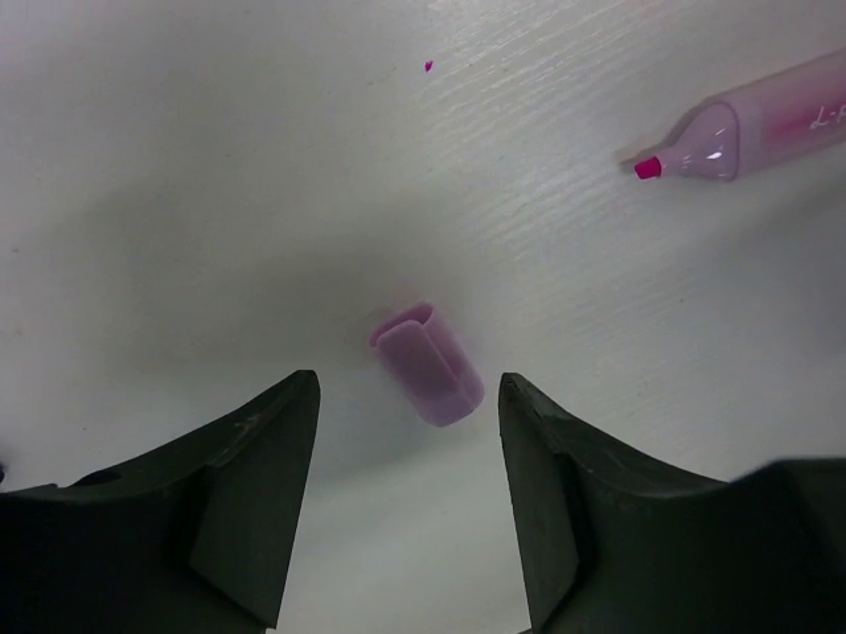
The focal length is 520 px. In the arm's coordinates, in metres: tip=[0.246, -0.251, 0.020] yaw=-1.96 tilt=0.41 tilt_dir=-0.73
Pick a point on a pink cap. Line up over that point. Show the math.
Pink cap: pixel (415, 344)
Where the gripper would land: (403, 363)
Gap right in the picture ≈ 0.004 m
Gap up in the picture ≈ 0.007 m
Picture right, in the arm's axes = (cos(yaw), sin(yaw)) = (cos(-1.96), sin(-1.96)) = (-0.379, -0.925)
Picture up, in the arm's axes = (-sin(yaw), cos(yaw)) = (0.925, -0.379)
Move = gap right · picture right + gap up · picture up = 0.004 · (-0.379, -0.925) + 0.007 · (0.925, -0.379) = (0.005, -0.006) m
Goal = tip + move = (0.246, -0.251) + (0.005, -0.006) = (0.251, -0.257) m
Distance to move = √(0.005² + (-0.006)²) = 0.008 m
Lined up before moving (within 0.02 m)? 0.008 < 0.02, so yes
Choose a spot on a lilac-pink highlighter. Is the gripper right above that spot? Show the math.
Lilac-pink highlighter: pixel (788, 115)
Where the gripper would land: (403, 363)
Gap right in the picture ≈ 0.106 m
Gap up in the picture ≈ 0.068 m
Picture right, in the arm's axes = (cos(yaw), sin(yaw)) = (cos(-1.96), sin(-1.96)) = (-0.379, -0.925)
Picture up, in the arm's axes = (-sin(yaw), cos(yaw)) = (0.925, -0.379)
Move = gap right · picture right + gap up · picture up = 0.106 · (-0.379, -0.925) + 0.068 · (0.925, -0.379) = (0.023, -0.124) m
Goal = tip + move = (0.246, -0.251) + (0.023, -0.124) = (0.269, -0.375) m
Distance to move = √(0.023² + (-0.124)²) = 0.126 m
Lined up (within 0.02 m)? 0.126 ≥ 0.02, so no
